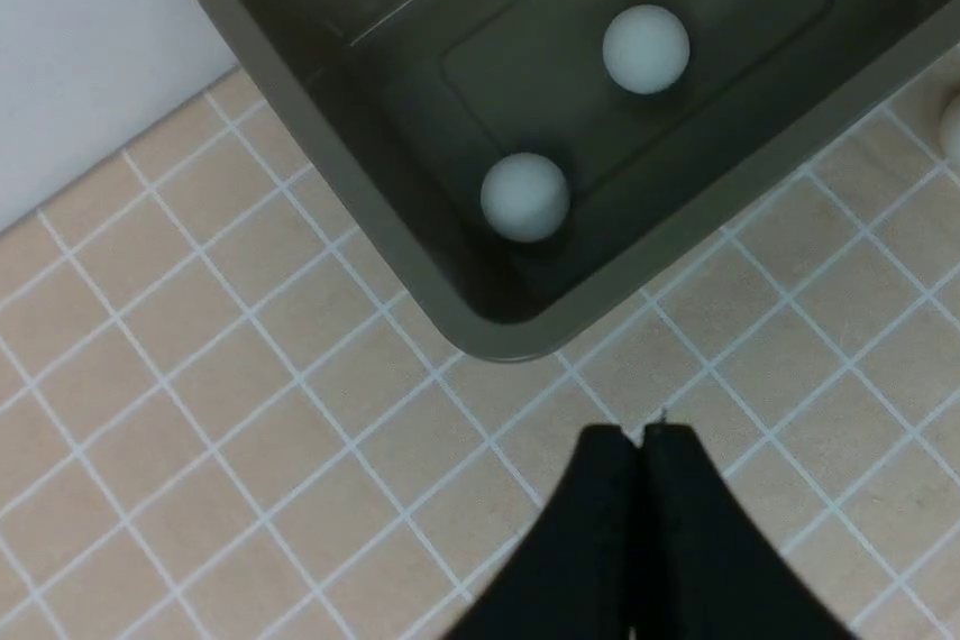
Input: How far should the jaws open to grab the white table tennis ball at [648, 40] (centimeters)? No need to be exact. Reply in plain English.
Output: In reality, the white table tennis ball at [648, 40] is 4 cm wide.
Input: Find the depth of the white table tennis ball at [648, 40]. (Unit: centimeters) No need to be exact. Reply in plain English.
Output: The distance from the camera to the white table tennis ball at [648, 40] comes out to 44 cm.
